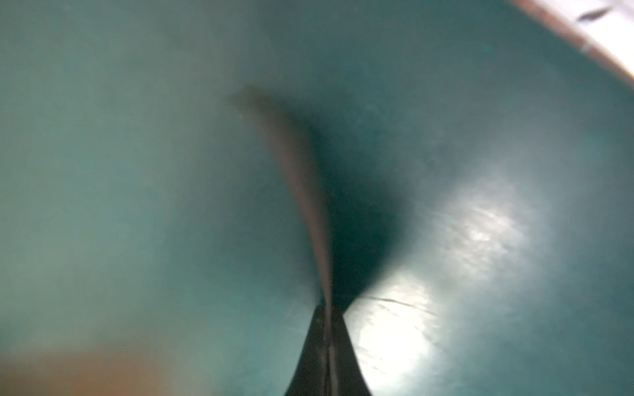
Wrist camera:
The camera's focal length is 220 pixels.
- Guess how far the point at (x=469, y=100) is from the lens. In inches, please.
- 2.8 inches
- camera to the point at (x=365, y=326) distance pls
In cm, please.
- 9.9 centimeters
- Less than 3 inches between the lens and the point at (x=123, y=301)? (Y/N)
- N
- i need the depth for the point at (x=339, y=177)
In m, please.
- 0.084 meters
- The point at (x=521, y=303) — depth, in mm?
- 83 millimeters
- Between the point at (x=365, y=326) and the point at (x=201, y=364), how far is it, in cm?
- 10.1 centimeters
